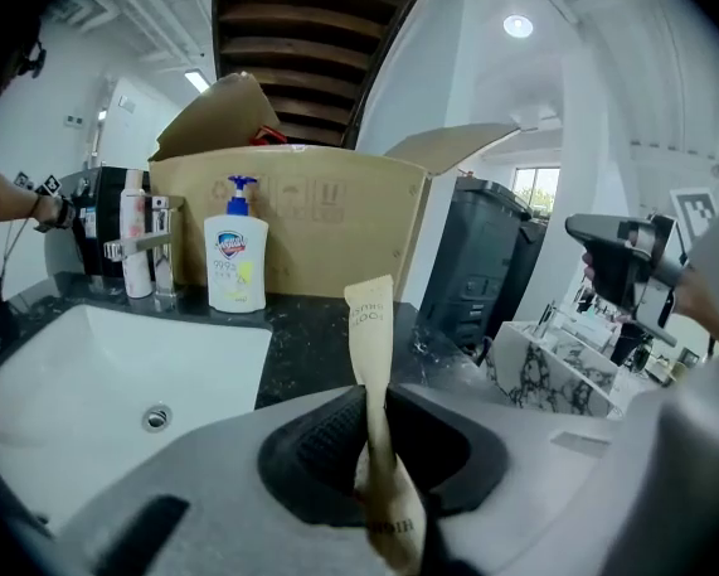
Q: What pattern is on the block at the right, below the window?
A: It has a white marble pattern with dark veins.
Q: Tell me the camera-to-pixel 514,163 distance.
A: 162.9 in
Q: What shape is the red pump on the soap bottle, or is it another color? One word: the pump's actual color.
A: Blue
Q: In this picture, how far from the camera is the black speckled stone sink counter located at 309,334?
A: 10.2 in
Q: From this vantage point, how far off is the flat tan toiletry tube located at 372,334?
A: 4.7 in
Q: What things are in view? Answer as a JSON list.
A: ["sink", "faucet", "pump bottle", "tall bottle", "cardboard box", "tan packet", "gripper", "countertop", "trash bin", "staircase", "window", "ceiling light"]
